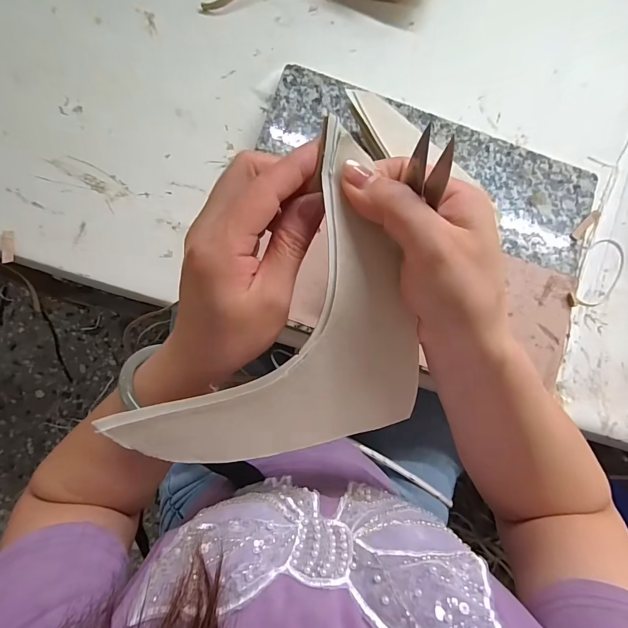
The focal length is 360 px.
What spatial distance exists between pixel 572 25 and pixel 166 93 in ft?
1.727

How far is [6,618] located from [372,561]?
0.641 feet

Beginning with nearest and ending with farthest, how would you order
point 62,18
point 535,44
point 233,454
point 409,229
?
point 409,229
point 233,454
point 62,18
point 535,44

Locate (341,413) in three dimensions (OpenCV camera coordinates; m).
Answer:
(0.017, 0.062, 0.223)

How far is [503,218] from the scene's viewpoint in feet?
1.351

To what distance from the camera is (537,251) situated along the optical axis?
410mm

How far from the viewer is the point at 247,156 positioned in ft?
0.609

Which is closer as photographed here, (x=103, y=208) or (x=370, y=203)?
(x=370, y=203)

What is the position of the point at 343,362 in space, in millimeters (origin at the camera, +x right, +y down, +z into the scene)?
(16, 28, 208)

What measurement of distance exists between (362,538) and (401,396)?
0.092 metres

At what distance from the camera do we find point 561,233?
0.417 m

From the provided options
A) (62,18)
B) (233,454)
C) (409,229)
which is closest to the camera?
(409,229)

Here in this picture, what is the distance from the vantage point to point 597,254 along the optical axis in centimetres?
44.7

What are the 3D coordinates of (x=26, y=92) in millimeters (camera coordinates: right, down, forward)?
(-312, -239, 398)

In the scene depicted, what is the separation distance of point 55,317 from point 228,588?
3.622 ft

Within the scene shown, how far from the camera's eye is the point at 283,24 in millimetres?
448

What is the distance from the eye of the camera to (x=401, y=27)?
0.462m

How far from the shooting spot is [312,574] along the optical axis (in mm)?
202

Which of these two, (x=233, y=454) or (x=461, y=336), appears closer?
(x=461, y=336)

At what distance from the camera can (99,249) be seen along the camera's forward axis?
1.257 feet

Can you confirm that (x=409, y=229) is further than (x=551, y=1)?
No

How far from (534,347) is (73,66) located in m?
0.597

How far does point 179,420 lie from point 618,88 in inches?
25.65
